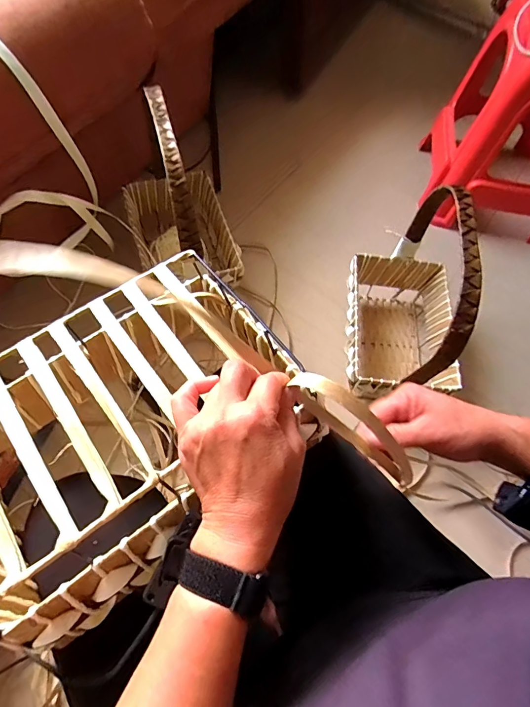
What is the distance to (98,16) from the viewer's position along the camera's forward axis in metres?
0.74

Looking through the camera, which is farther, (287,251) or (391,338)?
(287,251)

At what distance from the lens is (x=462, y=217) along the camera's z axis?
0.70m

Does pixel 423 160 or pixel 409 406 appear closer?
pixel 409 406

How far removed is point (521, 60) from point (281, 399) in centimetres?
113.1

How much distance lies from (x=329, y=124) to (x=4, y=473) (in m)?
1.71

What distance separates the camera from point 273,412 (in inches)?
10.87

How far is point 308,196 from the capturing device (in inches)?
65.15

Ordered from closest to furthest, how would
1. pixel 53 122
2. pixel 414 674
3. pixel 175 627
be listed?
1. pixel 414 674
2. pixel 175 627
3. pixel 53 122

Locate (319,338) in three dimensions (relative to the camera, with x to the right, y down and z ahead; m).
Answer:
(0.141, -0.038, 1.032)

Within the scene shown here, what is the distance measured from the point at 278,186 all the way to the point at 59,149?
3.742 feet

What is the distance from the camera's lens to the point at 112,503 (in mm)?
284

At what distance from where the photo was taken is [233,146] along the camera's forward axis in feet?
6.03

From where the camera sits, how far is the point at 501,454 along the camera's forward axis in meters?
0.36

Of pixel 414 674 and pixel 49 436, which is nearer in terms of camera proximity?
pixel 414 674

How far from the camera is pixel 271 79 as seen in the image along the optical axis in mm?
1631

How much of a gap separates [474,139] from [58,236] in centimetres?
107.7

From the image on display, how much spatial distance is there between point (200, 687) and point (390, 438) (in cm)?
21.2

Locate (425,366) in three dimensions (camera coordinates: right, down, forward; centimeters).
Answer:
(29.0, 2.4, 71.4)

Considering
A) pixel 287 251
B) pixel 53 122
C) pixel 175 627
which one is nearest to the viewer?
pixel 175 627

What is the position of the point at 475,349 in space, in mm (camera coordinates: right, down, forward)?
(714, -14, 1338)

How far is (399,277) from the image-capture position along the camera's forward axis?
105.6 cm

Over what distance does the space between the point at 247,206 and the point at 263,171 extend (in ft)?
0.59
